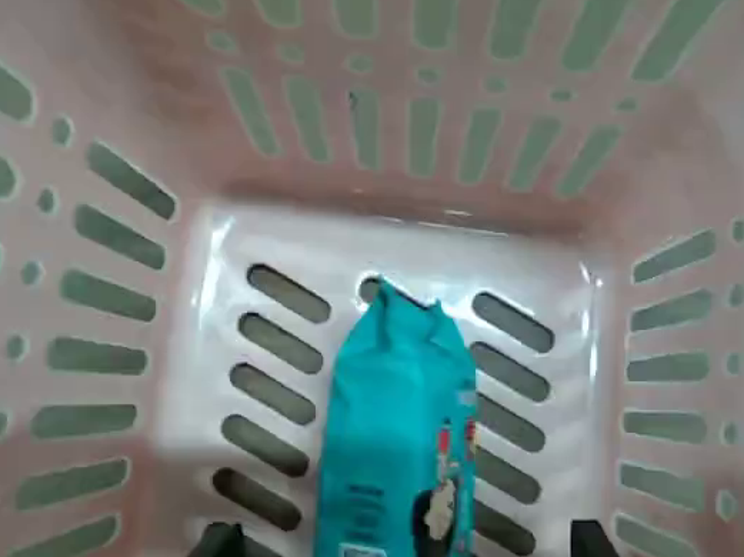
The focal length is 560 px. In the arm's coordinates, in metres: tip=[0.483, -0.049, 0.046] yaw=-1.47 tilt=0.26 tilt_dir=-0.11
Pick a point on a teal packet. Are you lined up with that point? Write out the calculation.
Teal packet: pixel (391, 489)
Going straight down, the gripper lands at: (413, 526)
Gap right in the picture ≈ -0.006 m
Gap up in the picture ≈ 0.012 m
Picture right, in the arm's axes = (cos(yaw), sin(yaw)) = (cos(-1.47), sin(-1.47)) = (0.101, -0.995)
Picture up, in the arm's axes = (-sin(yaw), cos(yaw)) = (0.995, 0.101)
Move = gap right * picture right + gap up * picture up = -0.006 * (0.101, -0.995) + 0.012 * (0.995, 0.101) = (0.011, 0.007) m
Goal = tip + move = (0.483, -0.049) + (0.011, 0.007) = (0.494, -0.042) m
Distance to move = sqrt(0.011^2 + 0.007^2) = 0.013 m
Lined up (within 0.02 m)? 0.013 < 0.02, so yes
